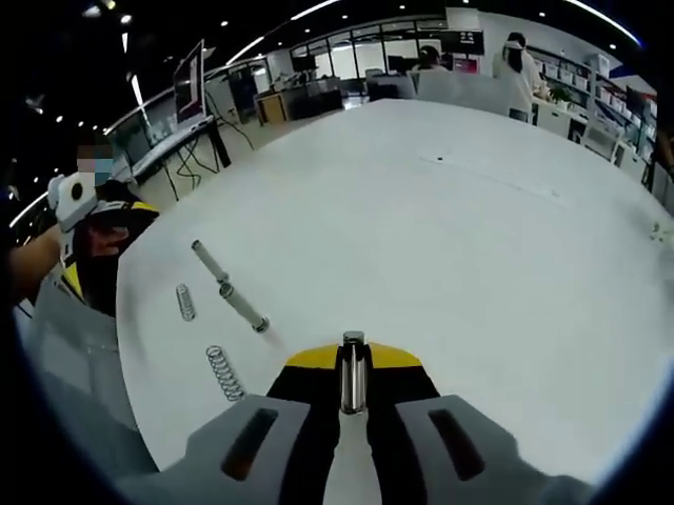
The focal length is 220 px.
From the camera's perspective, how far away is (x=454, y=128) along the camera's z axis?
470 mm

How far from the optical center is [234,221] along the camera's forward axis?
1.022ft

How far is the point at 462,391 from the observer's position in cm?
11.4

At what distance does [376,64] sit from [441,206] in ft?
19.18

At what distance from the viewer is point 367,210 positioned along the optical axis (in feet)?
0.88

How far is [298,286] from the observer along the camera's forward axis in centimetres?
20.5

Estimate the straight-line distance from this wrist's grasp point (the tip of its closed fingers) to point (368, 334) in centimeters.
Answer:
3.8

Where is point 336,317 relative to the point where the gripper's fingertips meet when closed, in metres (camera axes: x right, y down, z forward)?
(-0.011, -0.006, 0.051)

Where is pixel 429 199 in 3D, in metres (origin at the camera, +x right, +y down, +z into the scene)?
(0.107, -0.064, 0.266)

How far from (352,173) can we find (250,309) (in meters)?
0.27

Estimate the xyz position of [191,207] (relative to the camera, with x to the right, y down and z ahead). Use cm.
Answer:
(-33.4, -9.1, 39.6)

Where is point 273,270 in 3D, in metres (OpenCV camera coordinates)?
(-0.075, 0.022, 0.225)

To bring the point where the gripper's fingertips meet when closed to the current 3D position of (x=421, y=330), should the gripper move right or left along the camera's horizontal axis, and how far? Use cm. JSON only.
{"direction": "right", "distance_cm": 5.4}

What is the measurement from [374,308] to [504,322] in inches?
4.41

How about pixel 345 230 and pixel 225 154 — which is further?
pixel 225 154

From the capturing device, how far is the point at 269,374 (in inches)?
5.80

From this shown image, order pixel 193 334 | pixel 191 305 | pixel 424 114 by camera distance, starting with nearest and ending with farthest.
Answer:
1. pixel 193 334
2. pixel 191 305
3. pixel 424 114

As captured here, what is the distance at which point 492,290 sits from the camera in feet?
0.53

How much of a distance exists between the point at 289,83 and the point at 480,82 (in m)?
5.08

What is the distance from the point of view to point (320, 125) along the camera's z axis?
2.074 ft

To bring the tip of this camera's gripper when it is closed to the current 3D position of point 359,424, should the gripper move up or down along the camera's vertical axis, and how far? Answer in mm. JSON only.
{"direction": "down", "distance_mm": 53}

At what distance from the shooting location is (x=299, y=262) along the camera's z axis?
0.23 m

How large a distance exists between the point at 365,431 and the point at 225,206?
38.6cm

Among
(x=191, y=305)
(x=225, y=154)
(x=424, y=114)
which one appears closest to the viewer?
(x=191, y=305)

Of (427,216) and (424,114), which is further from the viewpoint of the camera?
(424,114)

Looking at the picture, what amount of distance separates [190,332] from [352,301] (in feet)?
0.57

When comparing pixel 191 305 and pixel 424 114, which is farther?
pixel 424 114
